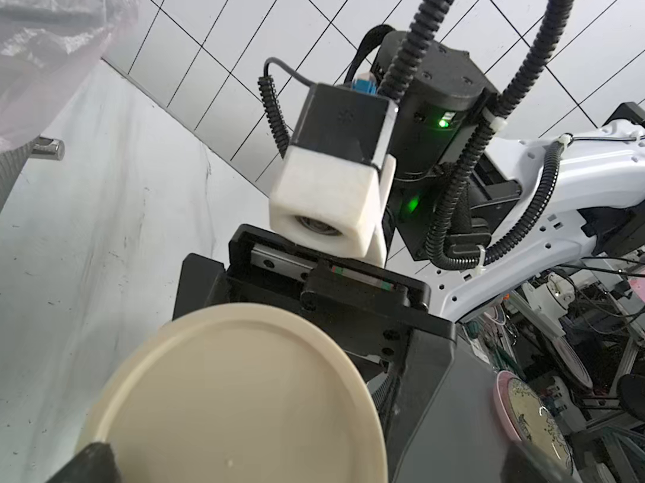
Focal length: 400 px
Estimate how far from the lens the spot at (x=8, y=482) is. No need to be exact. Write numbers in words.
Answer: twenty-five centimetres
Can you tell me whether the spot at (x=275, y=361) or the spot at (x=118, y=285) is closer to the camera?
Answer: the spot at (x=275, y=361)
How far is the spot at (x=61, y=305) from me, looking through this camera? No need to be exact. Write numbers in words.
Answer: thirty-four centimetres
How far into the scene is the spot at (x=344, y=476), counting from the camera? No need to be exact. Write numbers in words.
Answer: ten centimetres
